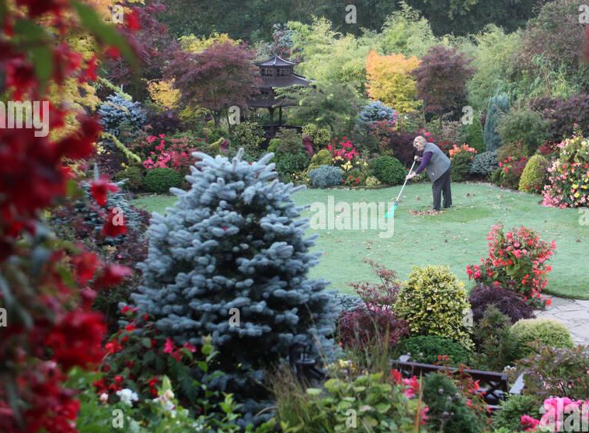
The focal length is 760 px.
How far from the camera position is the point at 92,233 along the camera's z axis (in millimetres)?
5356

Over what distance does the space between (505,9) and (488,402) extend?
86.0 feet

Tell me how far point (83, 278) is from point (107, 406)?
5.74 feet

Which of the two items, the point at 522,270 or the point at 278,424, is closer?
the point at 278,424

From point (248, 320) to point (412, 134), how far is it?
43.6 feet

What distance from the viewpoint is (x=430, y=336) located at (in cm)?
656

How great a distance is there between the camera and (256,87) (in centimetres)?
1744

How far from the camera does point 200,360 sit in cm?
446

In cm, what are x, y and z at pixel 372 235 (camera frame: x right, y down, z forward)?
(121, 30, 1162)

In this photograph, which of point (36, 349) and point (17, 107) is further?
point (17, 107)

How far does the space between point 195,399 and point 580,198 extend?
35.9 feet

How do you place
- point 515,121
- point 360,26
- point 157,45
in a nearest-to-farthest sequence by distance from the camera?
point 515,121 < point 157,45 < point 360,26

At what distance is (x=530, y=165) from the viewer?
14685mm

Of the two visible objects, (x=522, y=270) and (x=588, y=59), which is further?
(x=522, y=270)

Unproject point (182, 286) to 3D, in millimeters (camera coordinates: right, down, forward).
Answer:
(-669, 422, 4588)

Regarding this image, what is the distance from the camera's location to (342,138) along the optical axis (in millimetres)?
16963

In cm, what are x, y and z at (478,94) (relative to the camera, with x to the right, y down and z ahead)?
(480, -318, 1962)

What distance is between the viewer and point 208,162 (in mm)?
5065

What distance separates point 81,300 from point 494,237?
709cm

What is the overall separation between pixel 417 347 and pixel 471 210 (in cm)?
739

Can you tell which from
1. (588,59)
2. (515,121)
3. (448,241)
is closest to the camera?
(588,59)

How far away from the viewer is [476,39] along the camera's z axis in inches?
964

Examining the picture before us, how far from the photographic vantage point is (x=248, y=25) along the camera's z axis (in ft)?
92.6
